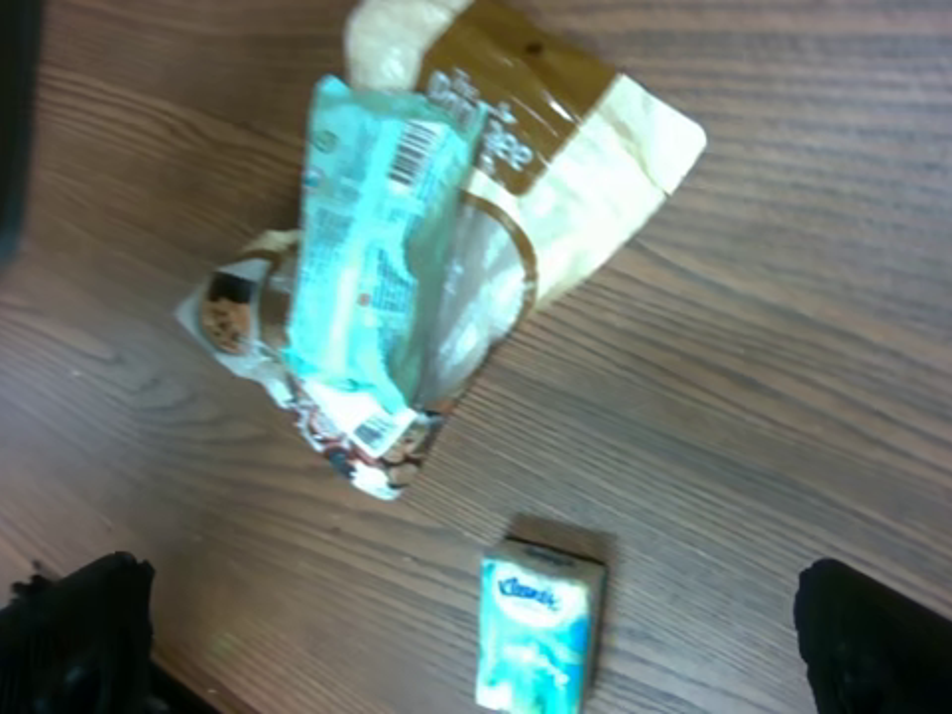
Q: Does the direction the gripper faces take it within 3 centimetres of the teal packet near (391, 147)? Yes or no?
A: No.
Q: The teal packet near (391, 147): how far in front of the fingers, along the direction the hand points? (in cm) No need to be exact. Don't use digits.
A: Nineteen centimetres.
